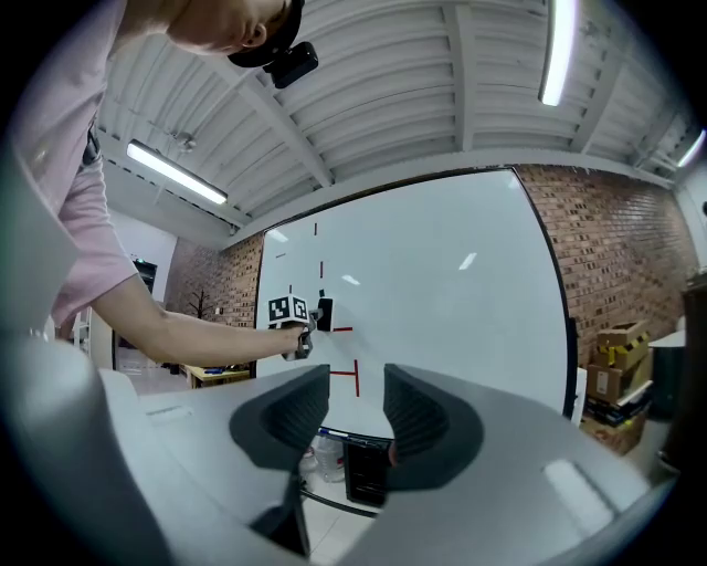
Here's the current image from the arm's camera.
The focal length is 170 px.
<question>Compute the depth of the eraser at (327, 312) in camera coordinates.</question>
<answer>0.556 metres</answer>
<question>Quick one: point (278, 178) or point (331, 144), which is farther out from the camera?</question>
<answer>point (278, 178)</answer>
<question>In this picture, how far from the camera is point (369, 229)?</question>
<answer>0.588 metres</answer>
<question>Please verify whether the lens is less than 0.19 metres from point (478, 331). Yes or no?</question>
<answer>no</answer>
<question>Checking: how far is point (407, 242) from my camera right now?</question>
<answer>0.523 metres</answer>
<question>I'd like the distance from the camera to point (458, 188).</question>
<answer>0.491 metres</answer>
